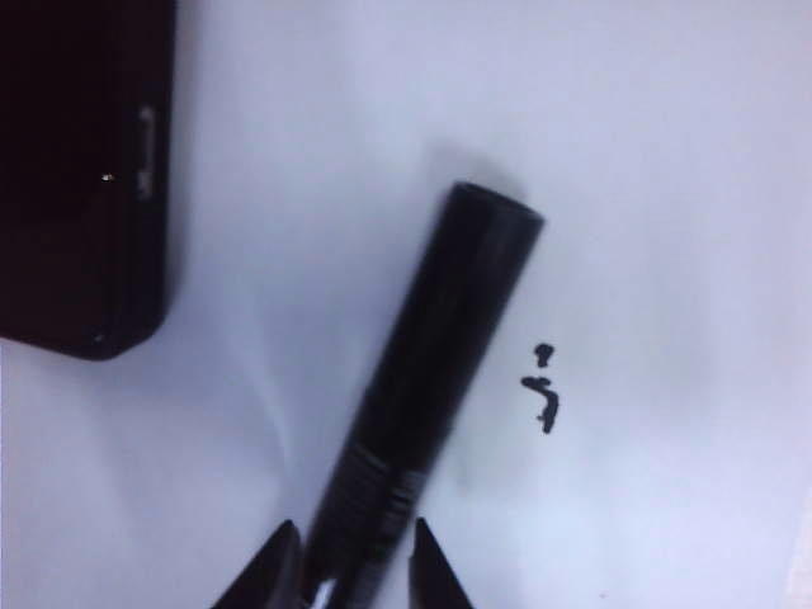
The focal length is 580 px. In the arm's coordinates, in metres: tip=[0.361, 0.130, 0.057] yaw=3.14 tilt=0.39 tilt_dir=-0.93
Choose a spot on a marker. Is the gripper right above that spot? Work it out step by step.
Marker: at (426, 393)
Where the gripper would land: (373, 502)
Error right in the picture ~ 0.008 m
Error up in the picture ~ 0.021 m
Picture right, in the arm's axes = (cos(yaw), sin(yaw)) = (cos(3.14), sin(3.14)) = (-1.000, 0.002)
Picture up, in the arm's axes = (-sin(yaw), cos(yaw)) = (-0.002, -1.000)
Move = error right * picture right + error up * picture up = 0.008 * (-1.000, 0.002) + 0.021 * (-0.002, -1.000) = (-0.008, -0.021) m
New position = tip + move = (0.361, 0.130) + (-0.008, -0.021) = (0.353, 0.109) m
Distance to move = sqrt((-0.008)**2 + (-0.021)**2) = 0.022 m
Lined up (within 0.02 m)? 0.022 >= 0.02, so no
